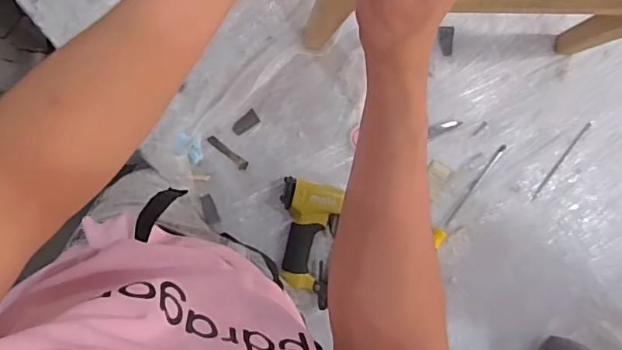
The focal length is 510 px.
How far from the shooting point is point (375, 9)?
0.283m

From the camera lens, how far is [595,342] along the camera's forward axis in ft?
2.896

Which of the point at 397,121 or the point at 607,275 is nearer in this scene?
the point at 397,121

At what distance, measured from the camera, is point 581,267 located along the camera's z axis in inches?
34.55

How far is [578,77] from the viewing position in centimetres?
85.9

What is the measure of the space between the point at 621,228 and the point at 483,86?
1.157ft

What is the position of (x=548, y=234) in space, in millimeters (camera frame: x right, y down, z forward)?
(405, 101, 863)

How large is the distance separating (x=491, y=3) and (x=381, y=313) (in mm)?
392

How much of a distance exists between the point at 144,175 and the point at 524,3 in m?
0.567

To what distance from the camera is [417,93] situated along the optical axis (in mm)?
325

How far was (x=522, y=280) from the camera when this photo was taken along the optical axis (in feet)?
2.820

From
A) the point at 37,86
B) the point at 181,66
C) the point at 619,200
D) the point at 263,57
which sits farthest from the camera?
the point at 619,200

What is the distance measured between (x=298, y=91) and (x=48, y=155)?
544mm

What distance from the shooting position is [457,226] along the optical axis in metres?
0.843

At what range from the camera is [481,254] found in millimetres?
848

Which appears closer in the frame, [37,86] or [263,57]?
[37,86]

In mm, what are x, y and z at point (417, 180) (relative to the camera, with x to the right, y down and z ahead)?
(71, 3, 339)

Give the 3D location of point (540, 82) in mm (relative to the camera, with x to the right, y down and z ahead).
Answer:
(386, -156, 853)

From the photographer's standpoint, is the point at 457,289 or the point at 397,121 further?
the point at 457,289

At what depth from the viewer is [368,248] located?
0.348m

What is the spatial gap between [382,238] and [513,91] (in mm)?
600

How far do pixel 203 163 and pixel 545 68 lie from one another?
588 millimetres

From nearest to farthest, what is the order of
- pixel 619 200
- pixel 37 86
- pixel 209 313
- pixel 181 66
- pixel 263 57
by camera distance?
pixel 37 86, pixel 181 66, pixel 209 313, pixel 263 57, pixel 619 200
